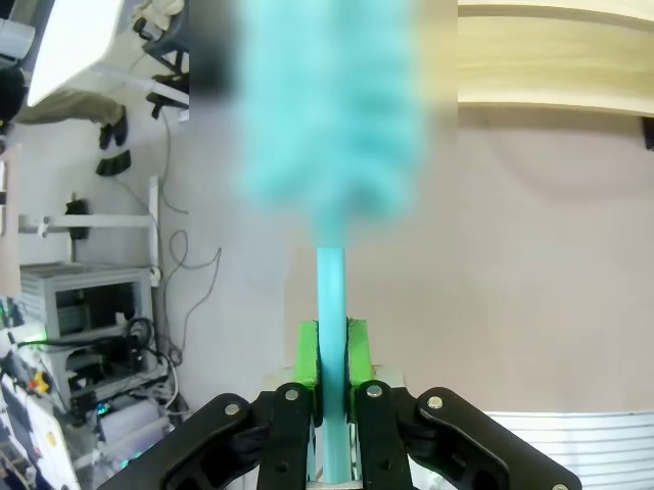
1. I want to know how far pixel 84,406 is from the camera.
The distance from the camera to pixel 84,406 is 1.34 m.
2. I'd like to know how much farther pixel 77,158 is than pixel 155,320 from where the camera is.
The distance from the camera to pixel 77,158 exceeds that to pixel 155,320 by 0.31 m.
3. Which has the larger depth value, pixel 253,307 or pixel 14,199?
Looking at pixel 253,307 and pixel 14,199, the one further back is pixel 253,307.
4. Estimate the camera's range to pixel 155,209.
As far as I can tell, pixel 155,209 is 1.85 m from the camera.
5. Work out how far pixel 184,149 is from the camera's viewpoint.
The z-distance from the camera to pixel 184,149 is 1.80 m.
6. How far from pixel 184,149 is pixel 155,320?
The distance of pixel 155,320 from pixel 184,149 is about 0.97 m.
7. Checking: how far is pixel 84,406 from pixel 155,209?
The vector from pixel 84,406 to pixel 155,209 has a length of 1.09 m.
